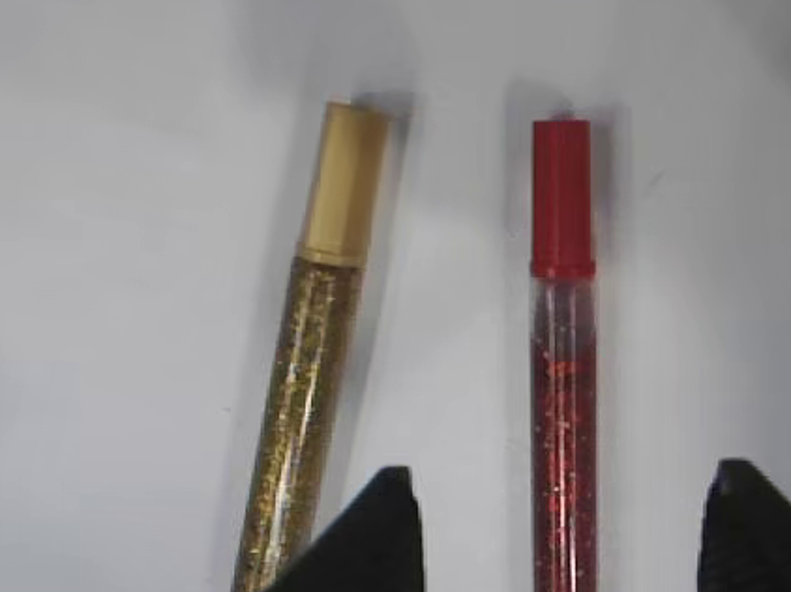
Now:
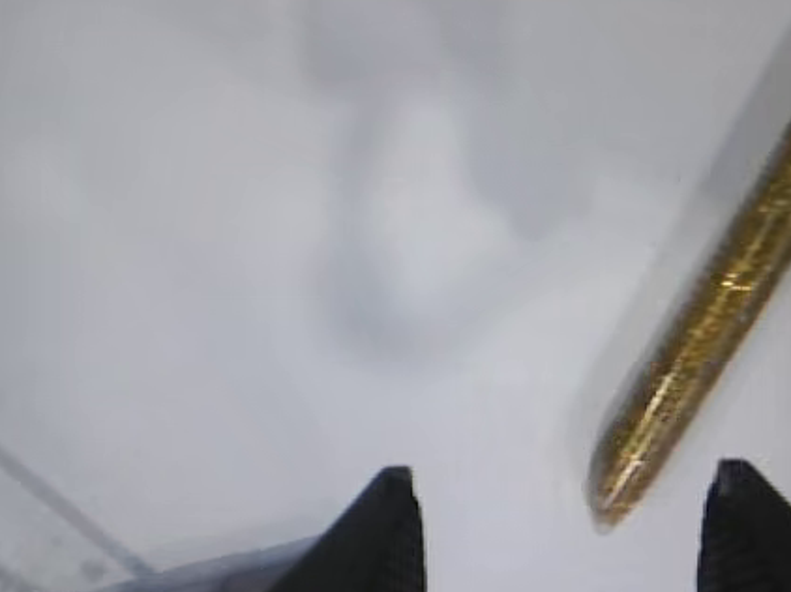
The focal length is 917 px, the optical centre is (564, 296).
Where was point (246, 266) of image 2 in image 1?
out of view
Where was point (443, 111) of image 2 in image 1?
[1, 355]
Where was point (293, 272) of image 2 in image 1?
out of view
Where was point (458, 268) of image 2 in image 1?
[66, 483]
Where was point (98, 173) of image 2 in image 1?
out of view
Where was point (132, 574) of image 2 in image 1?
out of view
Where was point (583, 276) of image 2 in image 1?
[176, 459]
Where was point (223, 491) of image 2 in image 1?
out of view
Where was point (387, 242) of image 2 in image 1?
out of view
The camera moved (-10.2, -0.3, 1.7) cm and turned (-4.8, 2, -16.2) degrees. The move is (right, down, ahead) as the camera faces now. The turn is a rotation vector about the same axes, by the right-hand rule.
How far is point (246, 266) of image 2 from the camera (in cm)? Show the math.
Same point in image 1: out of view, so can't triangulate
Estimated depth ≈ 19.2 cm
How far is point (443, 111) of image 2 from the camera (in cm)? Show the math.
Same point in image 1: (1, 355)
Lens distortion: small
Without the rotation = (1, 355) rotated by (4.8, -2, 16.2) degrees = (-30, 111)
Disparity in x = -30 − 443 = -473 px
Pixels from centre = -30 − 564 = -594 px
Depth = (focal length × move right − pixels from centre × move ahead) / disparity = (917 × (-10.2) − (-594) × 1.7) / (-473) = (-9353.4 − (-1009.8)) / (-473) = -8343.6 / (-473) = 17.6 cm
